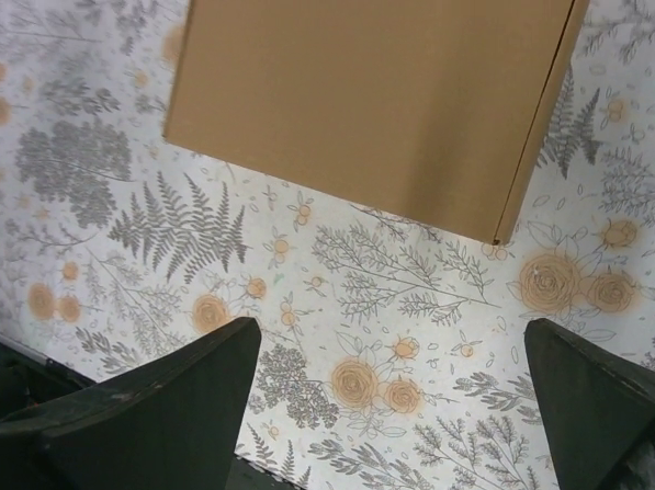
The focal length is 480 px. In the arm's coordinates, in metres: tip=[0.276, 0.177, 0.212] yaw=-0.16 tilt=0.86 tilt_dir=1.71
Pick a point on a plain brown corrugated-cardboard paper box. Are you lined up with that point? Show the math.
Plain brown corrugated-cardboard paper box: pixel (374, 99)
Going straight down, the gripper lands at: (486, 275)
Gap right in the picture ≈ -0.060 m
Gap up in the picture ≈ 0.114 m
Picture right, in the arm's axes = (cos(yaw), sin(yaw)) = (cos(-0.16), sin(-0.16)) = (0.987, -0.159)
Picture up, in the arm's axes = (-sin(yaw), cos(yaw)) = (0.159, 0.987)
Move = gap right × picture right + gap up × picture up = -0.060 × (0.987, -0.159) + 0.114 × (0.159, 0.987) = (-0.041, 0.122) m
Goal = tip + move = (0.276, 0.177) + (-0.041, 0.122) = (0.235, 0.299) m
Distance to move = √((-0.041)² + 0.122²) = 0.129 m
Lined up (within 0.02 m)? 0.129 ≥ 0.02, so no
